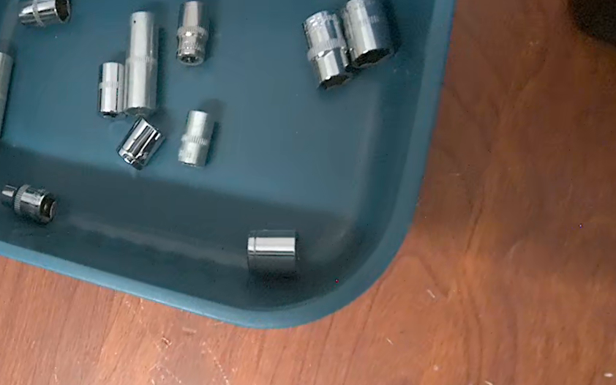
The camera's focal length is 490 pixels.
Depth reading at the point at (22, 310) in mm?
About 240 mm.
How far off is the point at (57, 47) from whoever took this picture in mm?
Around 255 mm.
Work out how far the point at (554, 96) is from the camera's viewpoint. I need it in mm.
It's about 233 mm away.
Please report the distance between the lens and the point at (149, 335). I need it in mm.
233 mm, roughly.
Along the viewing direction, how far away is the point at (228, 218) in mm?
Around 234 mm.
Distance from the point at (506, 0) to the point at (149, 335) in mm?
208 mm
So how far away from us is the point at (34, 59) in this picture in mm?
Roughly 255 mm from the viewpoint.
The point at (22, 310) from the point at (34, 59), distance in mm?
About 135 mm apart.
